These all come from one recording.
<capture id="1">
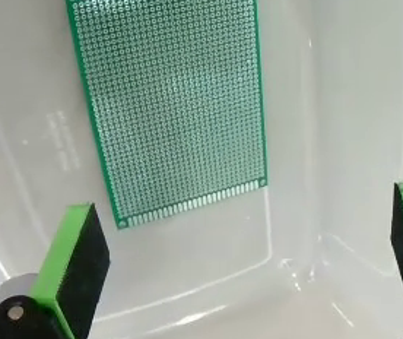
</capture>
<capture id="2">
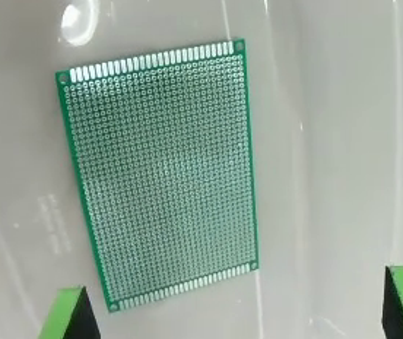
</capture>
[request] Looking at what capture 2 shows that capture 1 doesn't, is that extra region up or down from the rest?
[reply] Up
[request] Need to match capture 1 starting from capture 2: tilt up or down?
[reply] Down
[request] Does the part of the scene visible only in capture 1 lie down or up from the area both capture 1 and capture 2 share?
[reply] Down
